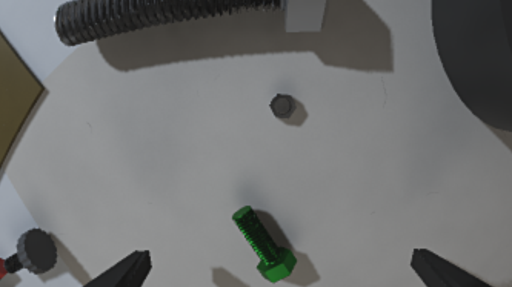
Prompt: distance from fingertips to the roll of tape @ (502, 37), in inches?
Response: 4.6 inches.

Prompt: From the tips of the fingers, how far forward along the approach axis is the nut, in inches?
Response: 0.8 inches.

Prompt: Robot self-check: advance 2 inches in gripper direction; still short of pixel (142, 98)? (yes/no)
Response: No.

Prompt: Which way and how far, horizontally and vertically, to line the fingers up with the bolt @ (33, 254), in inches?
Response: Left: 4.9 inches, down: 0.3 inches.

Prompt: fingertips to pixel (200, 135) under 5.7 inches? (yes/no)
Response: Yes.

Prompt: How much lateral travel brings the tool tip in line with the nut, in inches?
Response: Right: 0.1 inches.

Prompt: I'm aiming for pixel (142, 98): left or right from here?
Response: Left.

